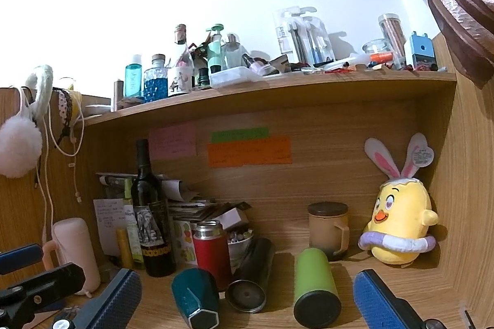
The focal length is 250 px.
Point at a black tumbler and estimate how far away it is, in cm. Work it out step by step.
Pixel: (247, 290)
Edges: (235, 271), (269, 277)
Size in pixels = √((269 − 235)² + (277 − 271)²) = 35 px
Actual size ≈ 5.6 cm
Distance = focal length × actual size ÷ size in pixels = 250 × 5.6 ÷ 35 = 40.0 cm
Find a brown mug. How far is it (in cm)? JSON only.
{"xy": [329, 218], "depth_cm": 50.2}
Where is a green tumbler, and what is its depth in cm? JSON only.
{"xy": [317, 305], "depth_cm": 31.1}
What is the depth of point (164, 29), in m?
0.608
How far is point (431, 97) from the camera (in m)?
0.379
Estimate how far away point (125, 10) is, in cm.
62.2
